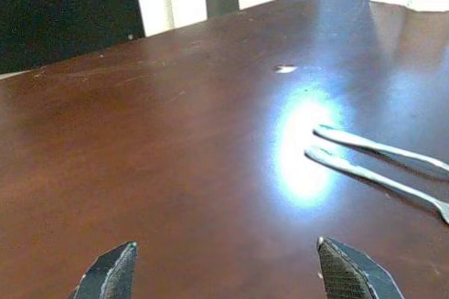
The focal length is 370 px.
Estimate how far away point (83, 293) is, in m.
0.081
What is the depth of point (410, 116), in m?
0.353
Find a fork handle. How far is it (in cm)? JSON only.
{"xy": [319, 154], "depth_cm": 32.0}
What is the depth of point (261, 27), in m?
0.604
